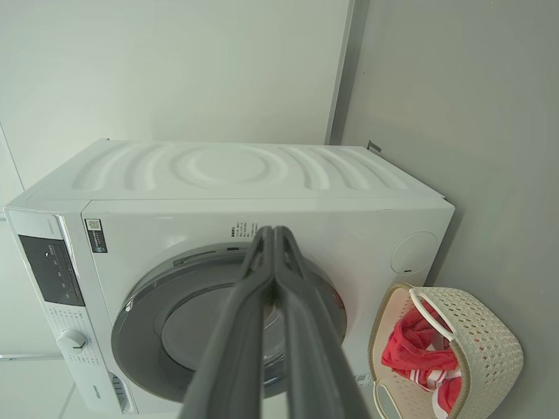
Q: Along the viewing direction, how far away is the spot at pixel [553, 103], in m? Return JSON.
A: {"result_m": 0.433}
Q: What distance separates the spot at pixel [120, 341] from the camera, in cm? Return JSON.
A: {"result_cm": 49.5}
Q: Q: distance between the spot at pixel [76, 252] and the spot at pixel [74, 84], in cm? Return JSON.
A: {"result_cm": 65.3}
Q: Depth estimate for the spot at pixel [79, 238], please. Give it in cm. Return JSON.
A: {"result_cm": 43.9}
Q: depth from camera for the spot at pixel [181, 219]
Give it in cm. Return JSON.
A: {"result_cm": 46.1}
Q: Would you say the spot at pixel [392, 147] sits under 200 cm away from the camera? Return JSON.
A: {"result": true}
